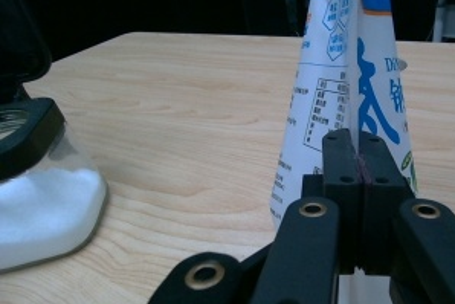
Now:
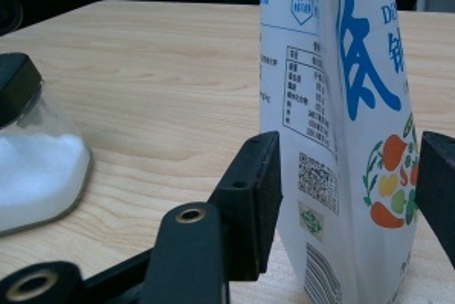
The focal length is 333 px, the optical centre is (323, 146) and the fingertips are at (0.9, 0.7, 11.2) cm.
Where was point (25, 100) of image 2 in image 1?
[47, 143]
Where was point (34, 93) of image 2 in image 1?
[56, 135]
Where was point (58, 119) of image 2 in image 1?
[78, 156]
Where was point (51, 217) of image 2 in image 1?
[67, 251]
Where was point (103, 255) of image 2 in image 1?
[110, 292]
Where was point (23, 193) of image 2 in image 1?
[42, 229]
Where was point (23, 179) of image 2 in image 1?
[43, 215]
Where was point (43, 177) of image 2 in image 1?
[61, 213]
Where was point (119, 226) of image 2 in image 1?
[128, 262]
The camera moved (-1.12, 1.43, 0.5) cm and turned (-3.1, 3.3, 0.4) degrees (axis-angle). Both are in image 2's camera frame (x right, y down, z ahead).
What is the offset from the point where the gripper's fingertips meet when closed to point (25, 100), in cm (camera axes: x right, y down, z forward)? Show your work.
Same point in image 1: (47, 143)
Lens distortion: small
Corrected for the turn = (47, 143) rotated by (3.1, -3.3, -0.4) degrees = (12, 126)
Shift in y = 126 - 100 = 26 px
Pixels from centre = 126 - 146 = -20 px
Depth = (focal length * move down - pixels from centre * move ahead) / shift = (333 * 1.43 - (-20) * 0.5) / 26 = (476.19 - (-10)) / 26 = 486.19 / 26 = 18.7 cm
Right of the camera ≈ -16.9 cm
Down from the camera ≈ -2.6 cm
Offset = (right, down, depth) - fingertips = (-16.9, -2.6, 18.7) - (0.9, 0.7, 11.2) = (-17.8, -3.3, 7.5) cm
Between the fingers? no
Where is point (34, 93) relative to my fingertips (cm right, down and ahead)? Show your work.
Same point in image 1: (56, 135)
Lens distortion: small
Corrected for the turn = (56, 135) rotated by (3.1, -3.3, -0.4) degrees = (22, 118)
Shift in y = 118 - 93 = 25 px
Pixels from centre = 118 - 146 = -28 px
Depth = (focal length * move down - pixels from centre * move ahead) / shift = (333 * 1.43 - (-28) * 0.5) / 25 = (476.19 - (-14)) / 25 = 490.19 / 25 = 19.6 cm
Right of the camera ≈ -17.2 cm
Down from the camera ≈ -3.1 cm
Offset = (right, down, depth) - fingertips = (-17.2, -3.1, 19.6) - (0.9, 0.7, 11.2) = (-18.1, -3.8, 8.4) cm
Between the fingers? no
